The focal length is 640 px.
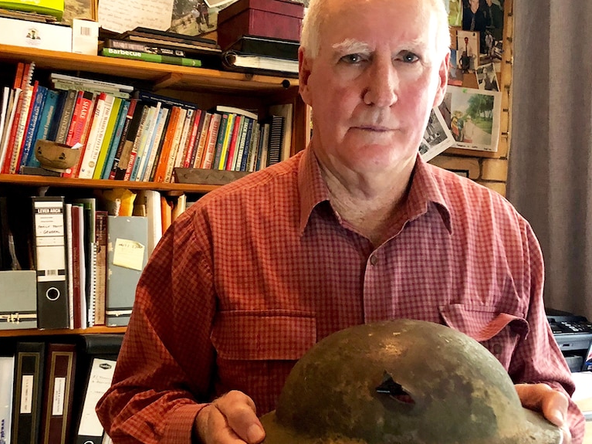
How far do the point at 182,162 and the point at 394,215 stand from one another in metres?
1.23

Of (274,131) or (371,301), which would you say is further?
(274,131)

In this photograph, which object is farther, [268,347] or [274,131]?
[274,131]

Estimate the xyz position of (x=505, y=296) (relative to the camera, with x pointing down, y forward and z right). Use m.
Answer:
(0.13, 1.10, 0.37)

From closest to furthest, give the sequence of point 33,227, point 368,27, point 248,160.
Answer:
point 368,27 → point 33,227 → point 248,160

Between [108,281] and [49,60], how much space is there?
69cm

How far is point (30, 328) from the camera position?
1.87 metres

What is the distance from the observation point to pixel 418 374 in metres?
0.67

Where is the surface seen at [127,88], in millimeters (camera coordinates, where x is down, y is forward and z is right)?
(-445, 2121, -560)

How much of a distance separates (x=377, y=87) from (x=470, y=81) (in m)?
1.84

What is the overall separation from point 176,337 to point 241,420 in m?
0.32

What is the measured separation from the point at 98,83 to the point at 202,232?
120cm

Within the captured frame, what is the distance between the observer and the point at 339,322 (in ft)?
3.37

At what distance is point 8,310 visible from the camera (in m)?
1.83

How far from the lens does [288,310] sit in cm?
103

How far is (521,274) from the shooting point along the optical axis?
3.67 feet

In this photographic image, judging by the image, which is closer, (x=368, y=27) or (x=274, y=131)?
(x=368, y=27)

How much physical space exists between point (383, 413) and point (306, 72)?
2.19ft

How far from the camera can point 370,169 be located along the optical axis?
1.03 metres

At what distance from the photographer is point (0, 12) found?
6.09 ft

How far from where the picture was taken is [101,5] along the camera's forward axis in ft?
7.19

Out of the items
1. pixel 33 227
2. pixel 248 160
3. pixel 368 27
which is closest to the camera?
pixel 368 27

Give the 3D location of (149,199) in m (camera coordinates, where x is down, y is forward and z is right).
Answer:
(-0.07, 2.09, -0.48)
